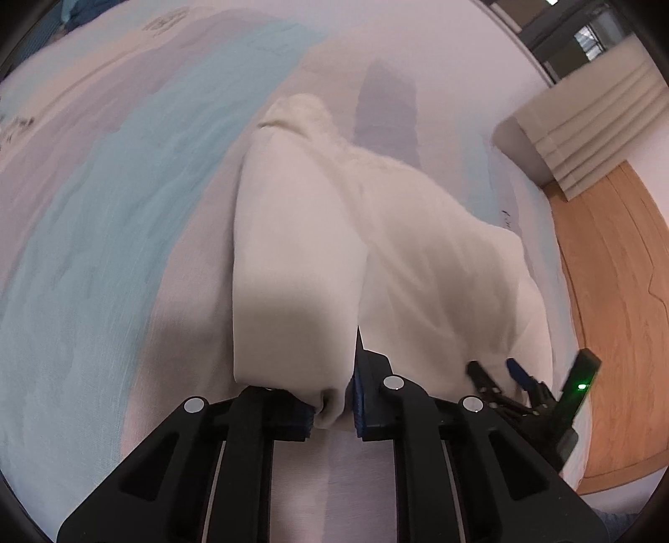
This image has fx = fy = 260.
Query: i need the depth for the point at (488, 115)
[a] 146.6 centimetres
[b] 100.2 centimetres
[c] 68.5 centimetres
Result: c
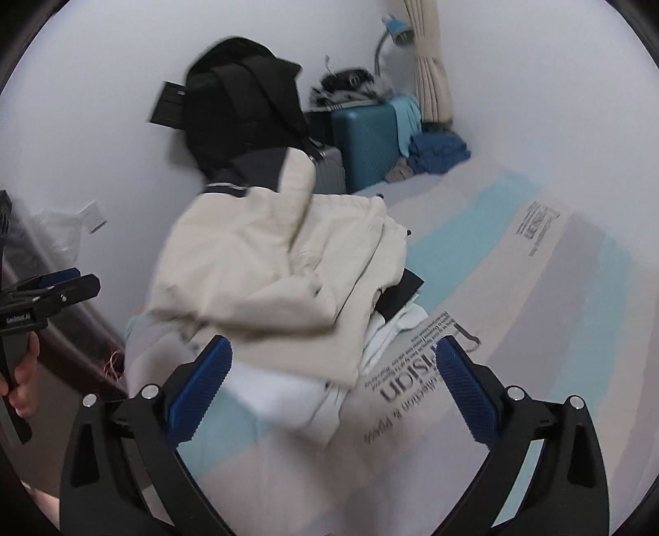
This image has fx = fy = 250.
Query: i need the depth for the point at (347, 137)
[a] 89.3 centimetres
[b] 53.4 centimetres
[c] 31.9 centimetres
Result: a
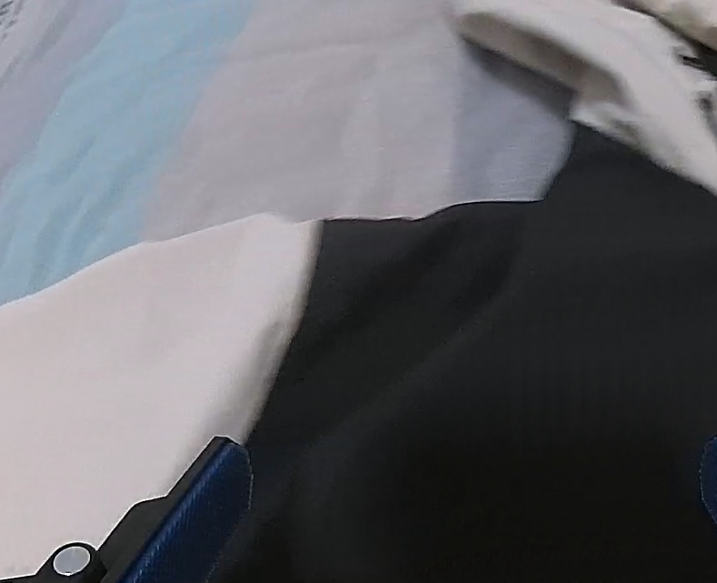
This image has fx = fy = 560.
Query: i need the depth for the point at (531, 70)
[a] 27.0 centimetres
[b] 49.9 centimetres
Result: a
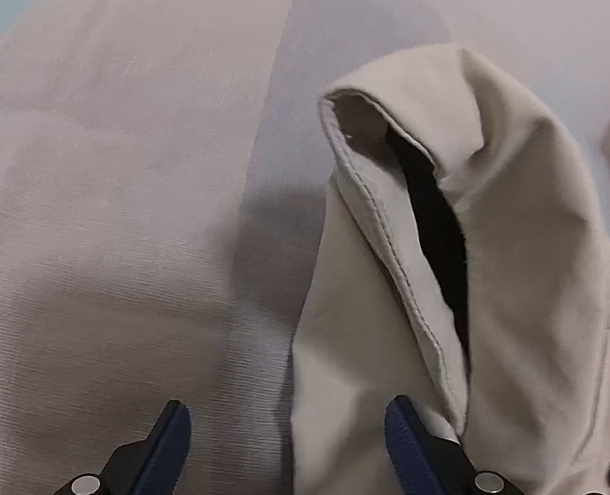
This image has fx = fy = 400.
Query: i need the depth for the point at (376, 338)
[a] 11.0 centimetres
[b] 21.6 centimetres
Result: a
